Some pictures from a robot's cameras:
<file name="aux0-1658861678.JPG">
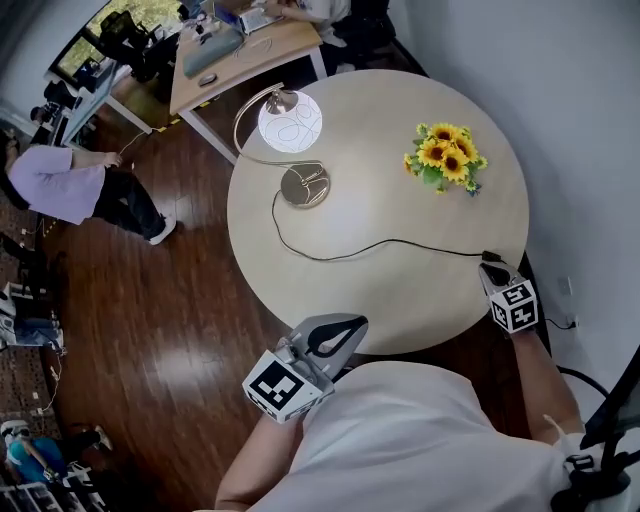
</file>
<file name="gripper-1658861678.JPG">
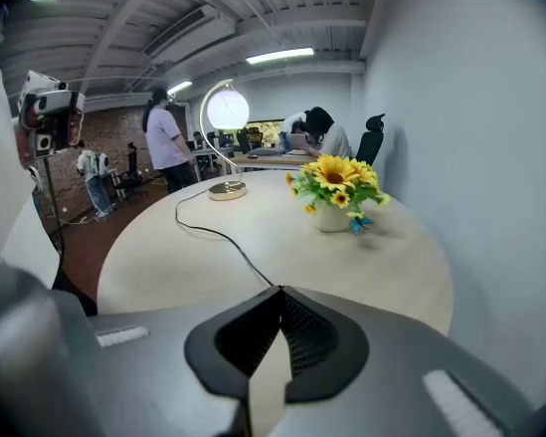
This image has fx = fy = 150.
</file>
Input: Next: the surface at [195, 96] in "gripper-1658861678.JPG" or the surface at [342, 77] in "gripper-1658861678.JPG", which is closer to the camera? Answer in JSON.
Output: {"value": "surface at [342, 77] in \"gripper-1658861678.JPG\""}
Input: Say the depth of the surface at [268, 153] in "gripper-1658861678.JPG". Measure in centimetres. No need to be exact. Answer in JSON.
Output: {"value_cm": 155}
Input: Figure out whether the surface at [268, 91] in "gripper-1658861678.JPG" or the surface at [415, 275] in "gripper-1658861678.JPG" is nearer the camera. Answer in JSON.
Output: {"value": "surface at [415, 275] in \"gripper-1658861678.JPG\""}
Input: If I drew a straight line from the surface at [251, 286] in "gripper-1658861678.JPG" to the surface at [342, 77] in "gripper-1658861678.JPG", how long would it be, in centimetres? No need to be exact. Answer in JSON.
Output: {"value_cm": 466}
